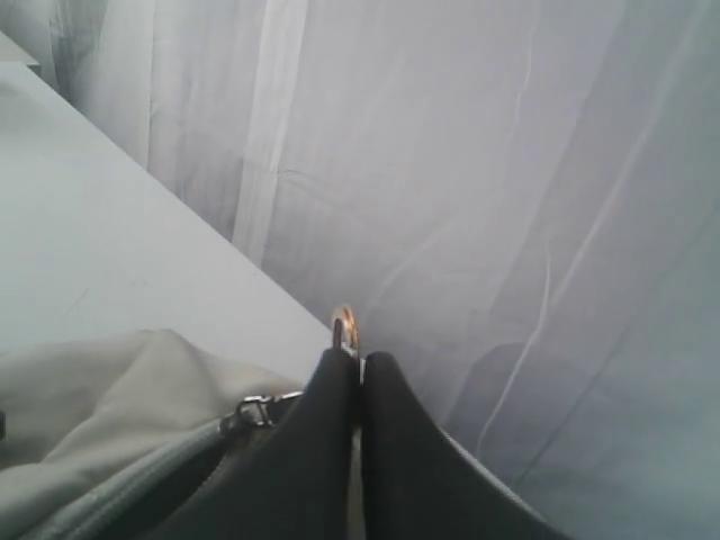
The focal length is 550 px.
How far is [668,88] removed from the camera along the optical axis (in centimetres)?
34.4

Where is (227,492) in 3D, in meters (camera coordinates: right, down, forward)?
(-0.016, 0.030, 0.067)

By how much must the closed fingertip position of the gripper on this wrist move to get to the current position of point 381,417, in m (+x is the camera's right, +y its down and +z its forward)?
(0.004, -0.004, -0.032)

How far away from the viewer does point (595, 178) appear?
387 millimetres

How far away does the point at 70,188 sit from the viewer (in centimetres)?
60.5

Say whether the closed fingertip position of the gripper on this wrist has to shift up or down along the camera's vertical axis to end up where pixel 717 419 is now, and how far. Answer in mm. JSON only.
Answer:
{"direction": "down", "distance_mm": 84}

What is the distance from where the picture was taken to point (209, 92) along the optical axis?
0.664m

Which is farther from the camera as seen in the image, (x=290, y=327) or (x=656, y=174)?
(x=290, y=327)

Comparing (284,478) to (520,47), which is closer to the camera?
(284,478)

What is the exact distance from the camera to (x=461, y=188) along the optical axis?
46.2 cm

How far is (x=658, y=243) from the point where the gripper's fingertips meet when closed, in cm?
32.1

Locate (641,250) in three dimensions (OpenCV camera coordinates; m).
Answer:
(0.192, 0.004, 0.379)

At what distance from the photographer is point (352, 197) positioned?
551 millimetres

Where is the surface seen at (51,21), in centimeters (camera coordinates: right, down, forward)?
(-49.8, -36.0, 90.4)

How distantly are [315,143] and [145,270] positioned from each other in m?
0.205

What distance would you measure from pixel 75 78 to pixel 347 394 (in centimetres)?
96.9

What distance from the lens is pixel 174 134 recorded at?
744 millimetres

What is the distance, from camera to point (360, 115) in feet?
1.686

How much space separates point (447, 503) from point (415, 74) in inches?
17.07

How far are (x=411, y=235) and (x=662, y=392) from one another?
0.232 m

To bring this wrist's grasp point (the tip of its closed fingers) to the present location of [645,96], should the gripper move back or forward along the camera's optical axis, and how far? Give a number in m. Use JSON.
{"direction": "forward", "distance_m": 0.234}

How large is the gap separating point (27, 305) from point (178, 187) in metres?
0.356

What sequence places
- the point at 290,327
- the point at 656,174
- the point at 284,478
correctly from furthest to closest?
the point at 290,327 > the point at 656,174 > the point at 284,478

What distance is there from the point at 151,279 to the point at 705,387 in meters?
0.445

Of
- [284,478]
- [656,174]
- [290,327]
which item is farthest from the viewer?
[290,327]

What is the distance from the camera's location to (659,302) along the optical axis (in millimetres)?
380

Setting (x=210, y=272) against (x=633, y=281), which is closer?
(x=633, y=281)
